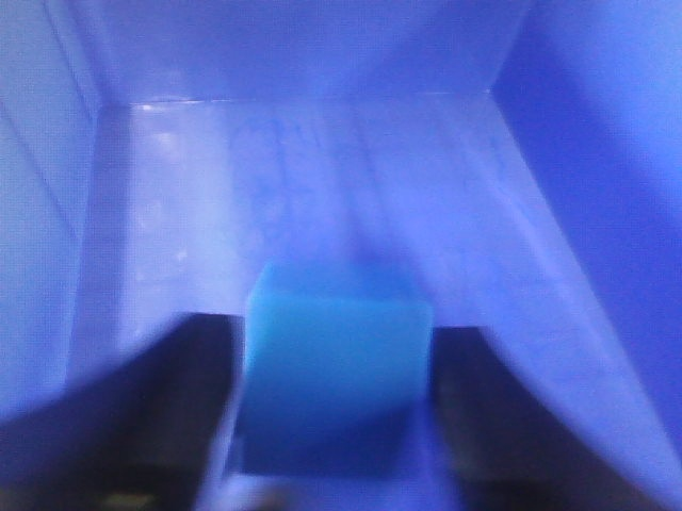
Say whether the point at 177,23 sits closer to the lens than the point at 276,322 does.
a. Yes
b. No
-> b.
depth check: the point at 410,265 vs the point at 237,464, which is farther
a. the point at 237,464
b. the point at 410,265
-> b.
Is the point at 515,349 more in the foreground than the point at 171,361?
a. No
b. Yes
-> a.
13 cm — is the point at 619,450 closer than that to the camera?
a. No
b. Yes
-> a.
what is distance between the point at 410,265 and the point at 171,361
a. 2 cm
b. 25 cm
c. 5 cm
d. 11 cm
-> b.
